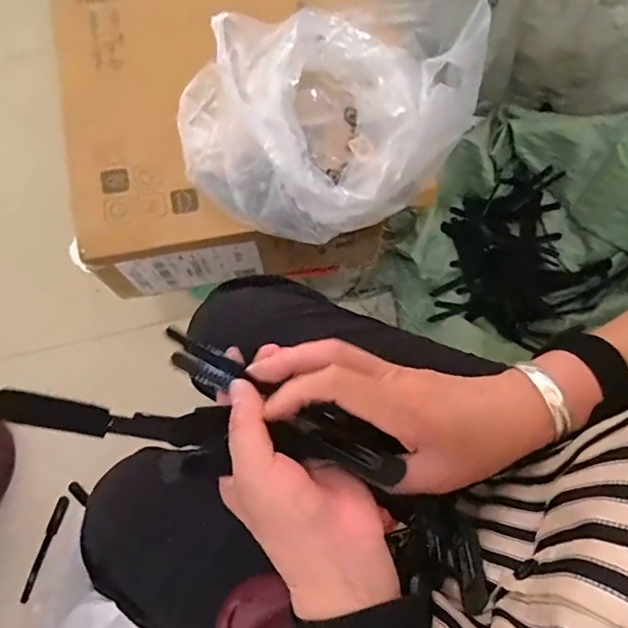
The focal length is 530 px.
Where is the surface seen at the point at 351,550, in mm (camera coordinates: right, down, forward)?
(19, 119, 256)

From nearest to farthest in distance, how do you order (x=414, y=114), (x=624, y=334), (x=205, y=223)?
(x=624, y=334) → (x=414, y=114) → (x=205, y=223)

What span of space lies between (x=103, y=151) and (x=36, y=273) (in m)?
0.726

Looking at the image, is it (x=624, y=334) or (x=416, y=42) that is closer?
(x=624, y=334)

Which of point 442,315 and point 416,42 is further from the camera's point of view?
point 442,315

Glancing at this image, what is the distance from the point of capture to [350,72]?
22.05 inches

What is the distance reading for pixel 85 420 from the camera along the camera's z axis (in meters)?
0.288

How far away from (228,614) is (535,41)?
82.4cm

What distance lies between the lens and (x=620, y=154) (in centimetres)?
72.0

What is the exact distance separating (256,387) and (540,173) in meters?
0.666

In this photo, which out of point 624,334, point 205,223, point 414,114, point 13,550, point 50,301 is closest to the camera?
point 624,334

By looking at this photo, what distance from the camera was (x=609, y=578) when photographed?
15.5cm

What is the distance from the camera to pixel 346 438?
306mm

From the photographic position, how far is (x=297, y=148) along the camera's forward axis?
0.484 metres

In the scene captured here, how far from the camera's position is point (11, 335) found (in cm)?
113.7

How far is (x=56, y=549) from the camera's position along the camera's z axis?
28.05 inches

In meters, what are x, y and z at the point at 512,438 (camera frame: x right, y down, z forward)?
(0.107, 0.067, 0.275)

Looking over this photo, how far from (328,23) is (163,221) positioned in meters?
0.252

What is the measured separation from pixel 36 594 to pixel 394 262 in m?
0.666

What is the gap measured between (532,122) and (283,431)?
68.7 cm

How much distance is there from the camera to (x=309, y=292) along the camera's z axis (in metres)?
0.461

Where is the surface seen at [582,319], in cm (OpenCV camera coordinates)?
(40.1, 0.9, 77.4)

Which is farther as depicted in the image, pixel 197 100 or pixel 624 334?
pixel 197 100
